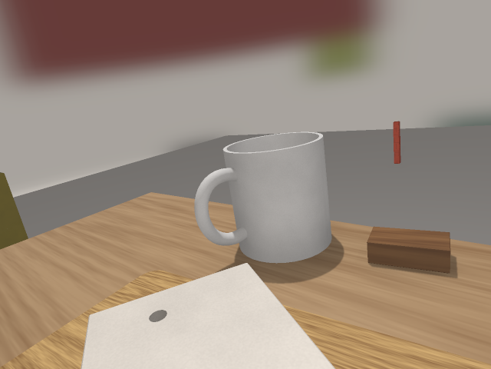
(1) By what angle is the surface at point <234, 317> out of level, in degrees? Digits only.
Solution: 0
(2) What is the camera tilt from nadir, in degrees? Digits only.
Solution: 74
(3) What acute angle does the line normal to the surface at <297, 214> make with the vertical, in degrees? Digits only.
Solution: 90
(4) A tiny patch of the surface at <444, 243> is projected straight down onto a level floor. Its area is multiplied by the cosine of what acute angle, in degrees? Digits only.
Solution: 0
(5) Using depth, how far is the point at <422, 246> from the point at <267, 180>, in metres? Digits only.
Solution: 0.109
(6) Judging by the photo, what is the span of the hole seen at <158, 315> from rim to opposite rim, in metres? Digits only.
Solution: 0.006
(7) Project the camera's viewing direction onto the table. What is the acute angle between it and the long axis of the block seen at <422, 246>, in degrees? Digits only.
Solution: 58
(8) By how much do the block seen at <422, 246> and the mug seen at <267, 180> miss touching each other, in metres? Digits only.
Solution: 0.033
